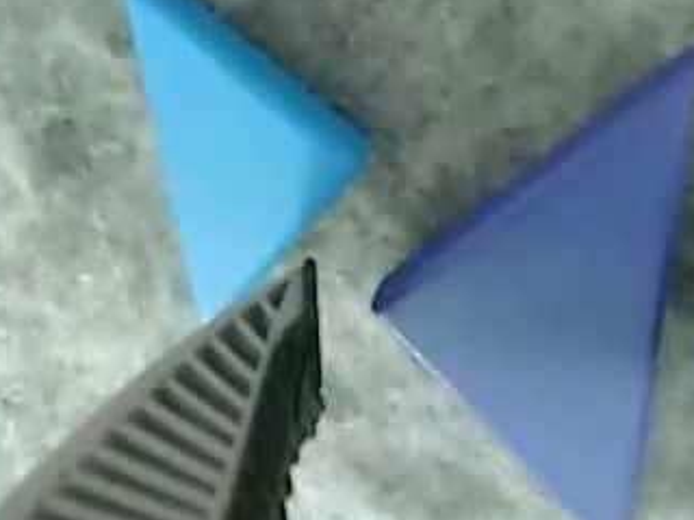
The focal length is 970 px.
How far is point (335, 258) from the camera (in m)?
0.125
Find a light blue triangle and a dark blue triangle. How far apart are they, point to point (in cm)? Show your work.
Light blue triangle: at (261, 157), depth ≈ 11.6 cm
Dark blue triangle: at (532, 304), depth ≈ 12.0 cm
Offset in the image plane ≈ 3.7 cm
Depth offset = 12.0 - 11.6 = 0.4 cm
Total distance = sqrt(offset in the image plane^2 + depth offset^2) = sqrt(3.7^2 + 0.4^2) = 3.7 cm
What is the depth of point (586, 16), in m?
0.110
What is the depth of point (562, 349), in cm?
12.1
